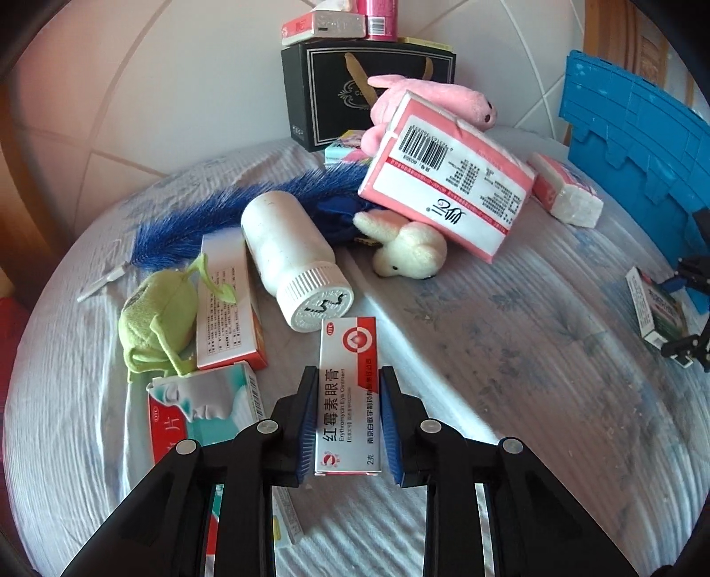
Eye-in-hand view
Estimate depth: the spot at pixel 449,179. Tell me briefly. In this image, the depth of the spot at pixel 449,179 is roughly 16.3 centimeters.
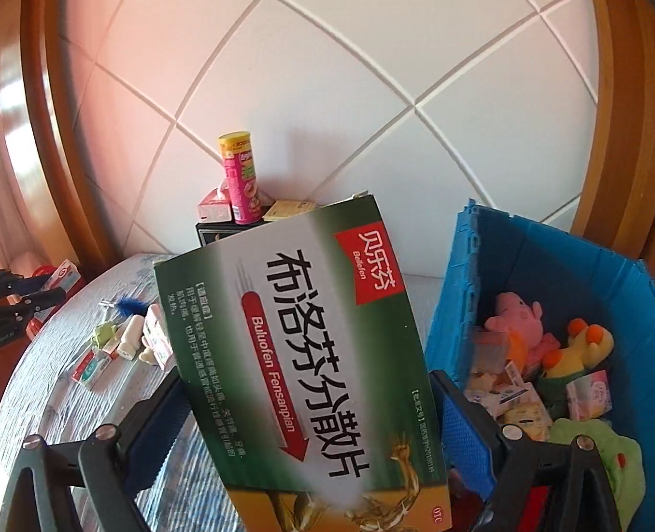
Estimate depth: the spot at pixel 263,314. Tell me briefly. In this image, the depth of the spot at pixel 263,314 is roughly 9.6 centimeters.
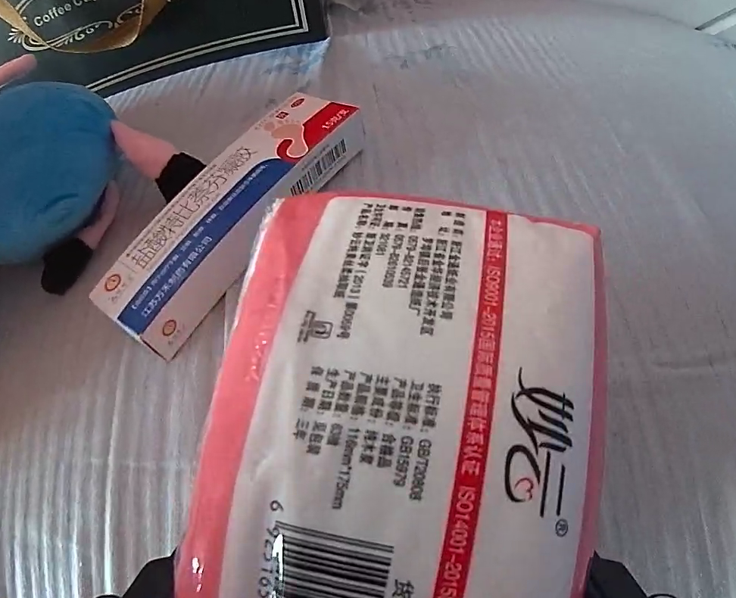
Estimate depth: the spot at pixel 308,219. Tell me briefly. In this image, the depth of the spot at pixel 308,219 is roughly 10.7 centimeters.
